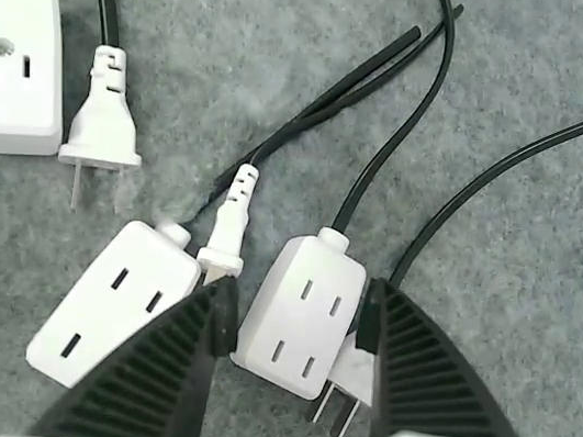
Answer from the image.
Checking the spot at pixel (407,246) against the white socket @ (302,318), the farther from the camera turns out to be the spot at pixel (407,246).
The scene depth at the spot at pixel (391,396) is 0.095 meters.
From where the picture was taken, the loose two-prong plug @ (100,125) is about 0.146 meters away.
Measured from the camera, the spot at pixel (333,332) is 0.162 meters away.
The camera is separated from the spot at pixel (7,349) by 0.145 meters.
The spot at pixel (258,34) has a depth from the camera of 0.185 meters.
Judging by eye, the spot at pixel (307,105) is 0.189 meters from the camera.
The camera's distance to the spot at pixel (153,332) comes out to 0.104 meters.
